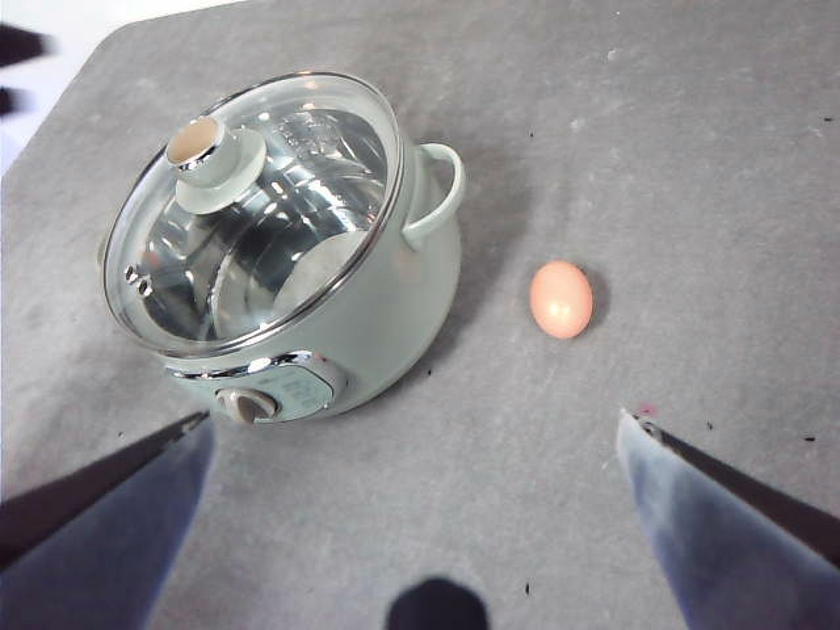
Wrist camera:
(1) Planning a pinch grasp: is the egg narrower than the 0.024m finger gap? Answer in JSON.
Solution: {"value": false}
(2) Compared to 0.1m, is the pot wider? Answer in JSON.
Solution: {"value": true}
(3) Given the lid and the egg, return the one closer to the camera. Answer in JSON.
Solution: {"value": "egg"}
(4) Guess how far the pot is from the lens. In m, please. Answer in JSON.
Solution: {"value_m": 0.376}
